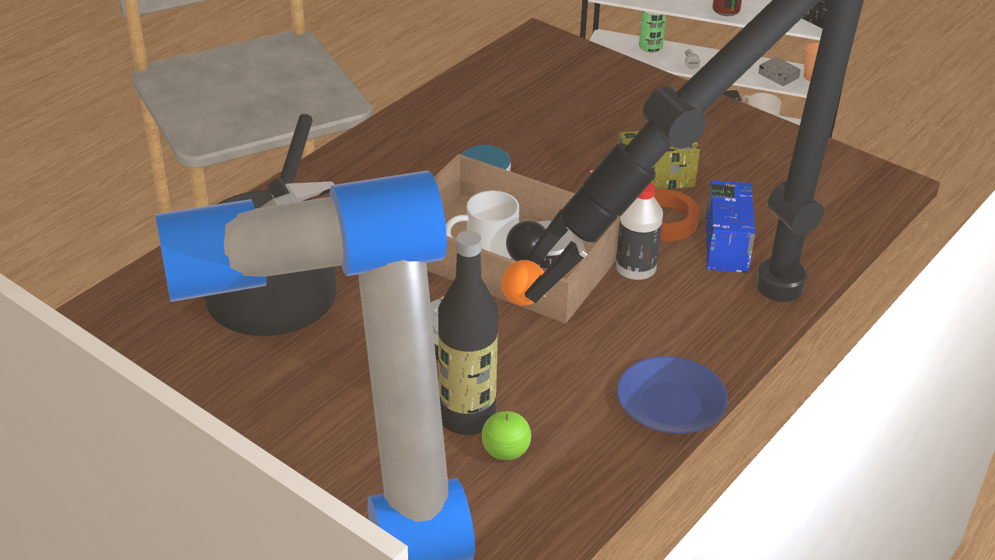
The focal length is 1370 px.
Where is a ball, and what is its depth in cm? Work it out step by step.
Position in the image: (523, 239)
Edges: (509, 254), (534, 221)
Size in the image = sqrt((534 - 509)**2 + (254 - 221)**2) = 41 px
True size ~ 6.2 cm
Distance = focal length * true size / size in the image = 1370 * 6.2 / 41 = 207.2 cm
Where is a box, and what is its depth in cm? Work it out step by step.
Position in the image: (730, 226)
Edges: (706, 226), (754, 226)
Size in the image = 754 - 706 = 48 px
True size ~ 7.2 cm
Distance = focal length * true size / size in the image = 1370 * 7.2 / 48 = 205.5 cm
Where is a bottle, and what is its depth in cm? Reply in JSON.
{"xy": [640, 236], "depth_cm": 201.8}
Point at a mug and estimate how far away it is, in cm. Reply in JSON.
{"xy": [490, 219], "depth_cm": 212.9}
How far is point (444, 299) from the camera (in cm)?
171.1
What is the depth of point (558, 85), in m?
2.496
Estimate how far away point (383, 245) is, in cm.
138.0
